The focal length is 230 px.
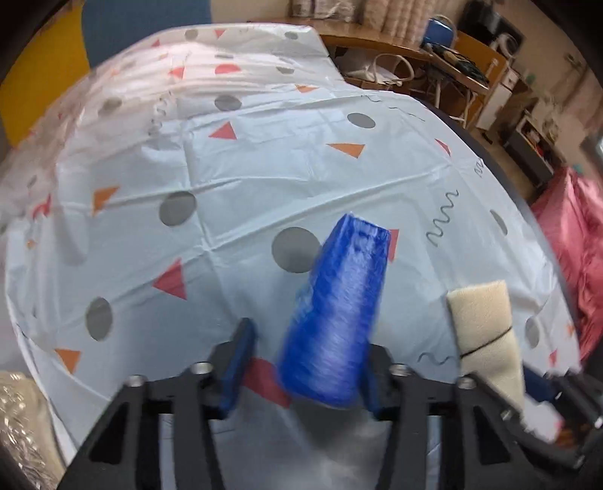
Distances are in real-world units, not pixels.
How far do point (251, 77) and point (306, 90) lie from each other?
74 mm

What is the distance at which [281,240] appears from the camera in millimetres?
146

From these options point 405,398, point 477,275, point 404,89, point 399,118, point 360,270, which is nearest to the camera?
point 405,398

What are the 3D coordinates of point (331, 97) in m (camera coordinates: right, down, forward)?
(0.038, -0.197, 0.221)

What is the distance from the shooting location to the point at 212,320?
12.4cm

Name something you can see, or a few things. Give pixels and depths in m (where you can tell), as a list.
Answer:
- patterned tablecloth [263, 181]: 0.163 m
- blue tissue pack [339, 320]: 0.091 m
- wooden desk [377, 39]

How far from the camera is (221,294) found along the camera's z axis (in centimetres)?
13.0

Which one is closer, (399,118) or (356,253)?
(356,253)

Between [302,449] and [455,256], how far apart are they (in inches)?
6.78

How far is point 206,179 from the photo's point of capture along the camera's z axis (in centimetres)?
15.9

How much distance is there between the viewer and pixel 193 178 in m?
0.159

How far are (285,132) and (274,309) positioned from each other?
156mm

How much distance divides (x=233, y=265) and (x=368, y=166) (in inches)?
5.37

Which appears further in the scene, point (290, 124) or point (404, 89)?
point (404, 89)

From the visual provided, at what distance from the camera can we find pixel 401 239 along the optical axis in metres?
0.154

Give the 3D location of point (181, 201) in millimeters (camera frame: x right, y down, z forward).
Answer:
(-87, -45, 151)

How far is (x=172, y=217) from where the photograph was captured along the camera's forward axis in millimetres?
146

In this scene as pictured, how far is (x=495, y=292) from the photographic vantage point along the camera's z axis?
11.3 cm
